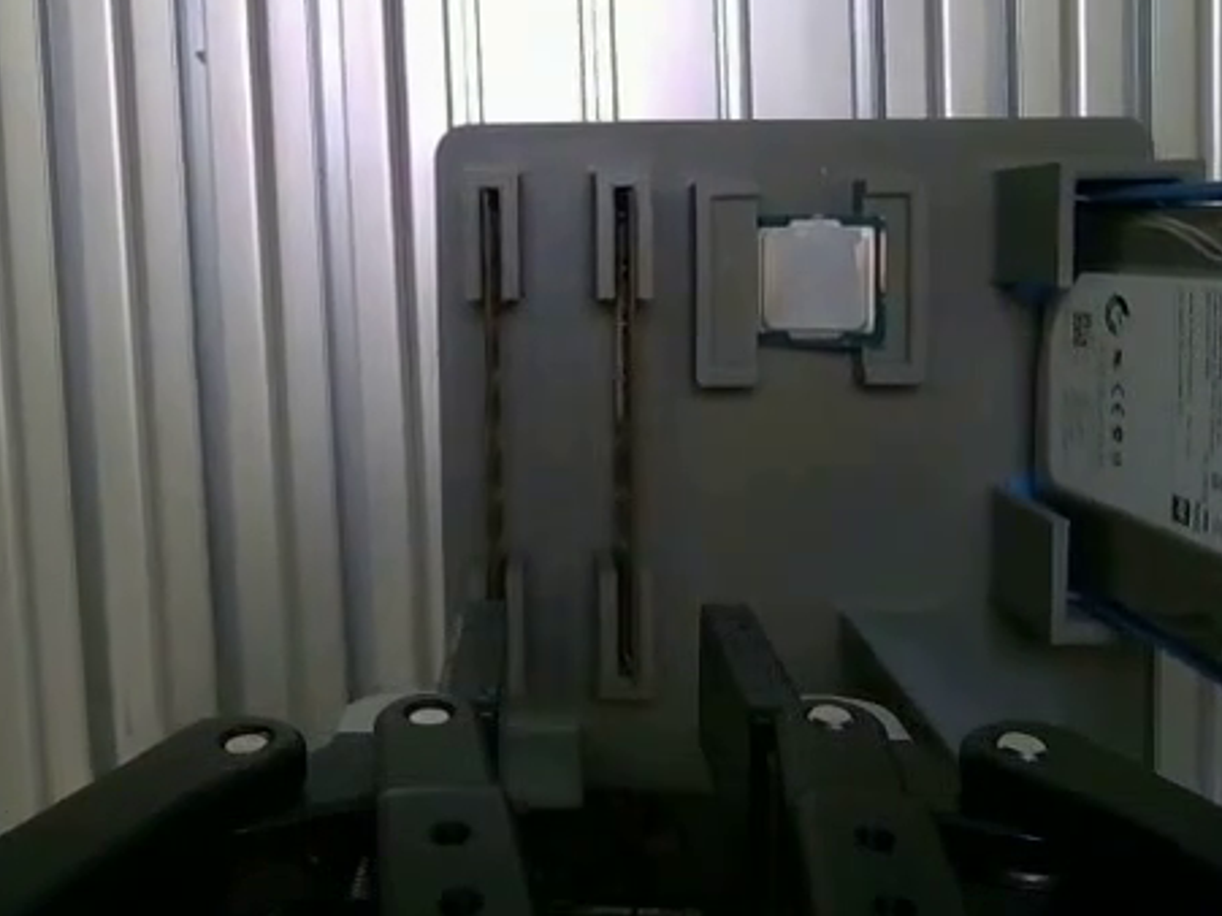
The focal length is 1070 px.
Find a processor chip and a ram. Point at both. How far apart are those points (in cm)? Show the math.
Processor chip: at (819, 283), depth ≈ 29.8 cm
Ram: at (619, 429), depth ≈ 30.7 cm
Gap across the image ≈ 6.9 cm
Depth gap = 30.7 - 29.8 = 0.9 cm
Distance = √(gap across the image² + depth gap²) = √(6.9² + 0.9²) = 7.0 cm
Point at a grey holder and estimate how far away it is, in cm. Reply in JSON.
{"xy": [803, 537], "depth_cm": 31.1}
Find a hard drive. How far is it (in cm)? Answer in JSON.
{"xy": [1207, 429], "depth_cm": 22.9}
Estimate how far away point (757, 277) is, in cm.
29.8
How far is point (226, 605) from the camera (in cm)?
32.0
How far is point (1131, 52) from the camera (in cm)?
31.1
